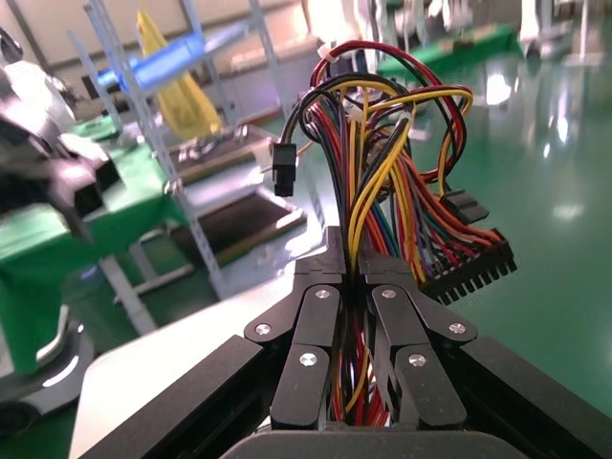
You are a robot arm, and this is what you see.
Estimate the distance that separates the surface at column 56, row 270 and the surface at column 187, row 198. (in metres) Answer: Approximately 0.50 meters.
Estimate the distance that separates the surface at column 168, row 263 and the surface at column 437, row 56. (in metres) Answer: Approximately 2.72 meters.
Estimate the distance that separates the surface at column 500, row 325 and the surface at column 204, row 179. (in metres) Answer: Approximately 1.37 meters.
